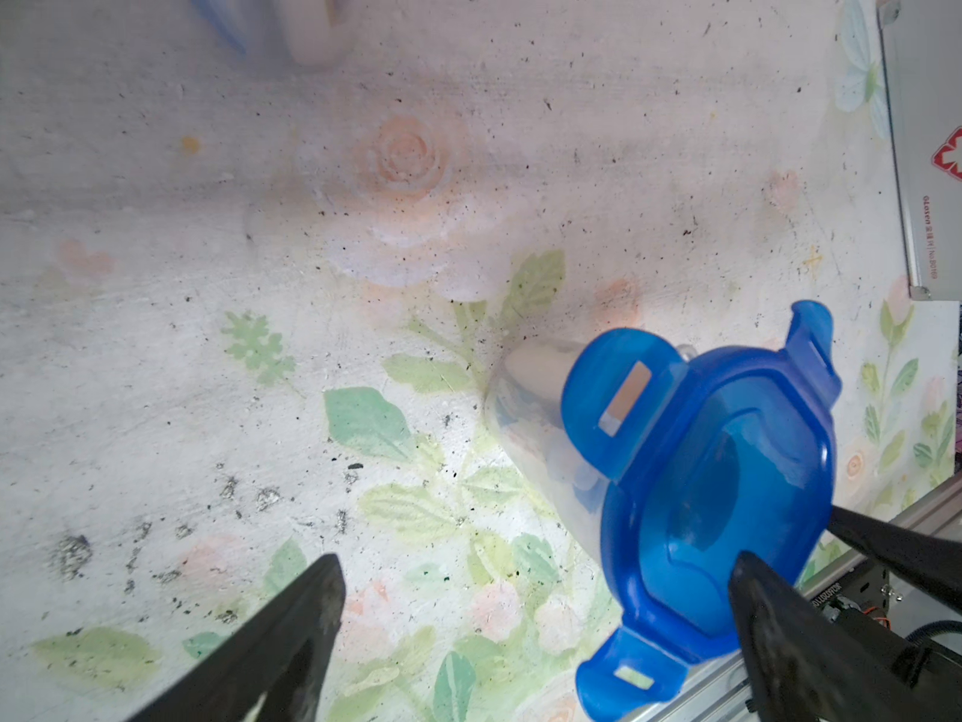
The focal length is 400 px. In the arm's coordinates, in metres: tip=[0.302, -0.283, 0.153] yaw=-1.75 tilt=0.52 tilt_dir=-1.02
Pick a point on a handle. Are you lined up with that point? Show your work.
Handle: pixel (608, 695)
Spot straight below the gripper: (440, 413)
Offset right in the image: about 0.023 m
Offset up in the image: about -0.044 m
Image right, in the arm's axes = (cos(yaw), sin(yaw)) = (cos(-1.75), sin(-1.75)) = (-0.178, -0.984)
Image up, in the arm's axes = (-sin(yaw), cos(yaw)) = (0.984, -0.178)
Move = offset right * image right + offset up * image up = 0.023 * (-0.178, -0.984) + (-0.044) * (0.984, -0.178) = (-0.047, -0.015) m
Target = tip + move = (0.302, -0.283) + (-0.047, -0.015) = (0.255, -0.298) m
Length of the move = sqrt((-0.047)^2 + (-0.015)^2) = 0.049 m
Lined up (within 0.02 m)? 0.049 >= 0.02, so no
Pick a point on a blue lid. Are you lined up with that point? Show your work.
Blue lid: pixel (708, 437)
Spot straight below the gripper: (440, 413)
Offset right in the image: about 0.050 m
Offset up in the image: about 0.025 m, ignoring height (the point only appears below the landing spot because of the viewpoint)
Image right, in the arm's axes = (cos(yaw), sin(yaw)) = (cos(-1.75), sin(-1.75)) = (-0.178, -0.984)
Image up, in the arm's axes = (-sin(yaw), cos(yaw)) = (0.984, -0.178)
Move = offset right * image right + offset up * image up = 0.050 * (-0.178, -0.984) + 0.025 * (0.984, -0.178) = (0.016, -0.054) m
Target = tip + move = (0.302, -0.283) + (0.016, -0.054) = (0.318, -0.337) m
Length of the move = sqrt(0.016^2 + (-0.054)^2) = 0.056 m
Lined up (within 0.02 m)? 0.056 >= 0.02, so no
